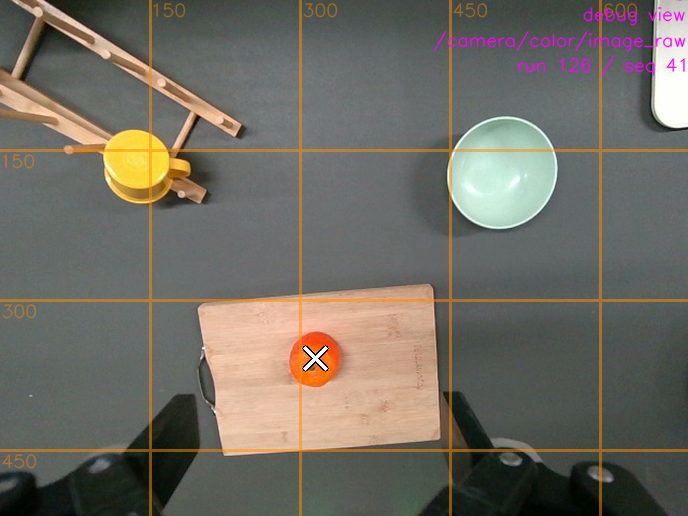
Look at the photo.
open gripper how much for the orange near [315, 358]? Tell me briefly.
It measures about 2.6 in.

